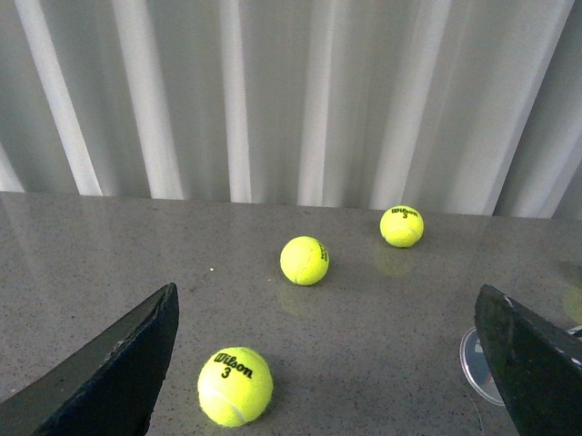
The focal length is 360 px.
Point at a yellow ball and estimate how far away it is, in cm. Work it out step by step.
Position in the image: (235, 381)
Edge pixels: (197, 386), (272, 386)
Apparent size = 272 - 197 = 75 px
Actual size ≈ 6.7 cm
Depth = focal length · actual size / apparent size = 360 · 6.7 / 75 = 32.2 cm
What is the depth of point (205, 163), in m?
0.692
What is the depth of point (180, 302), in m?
0.467
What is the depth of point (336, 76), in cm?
57.7
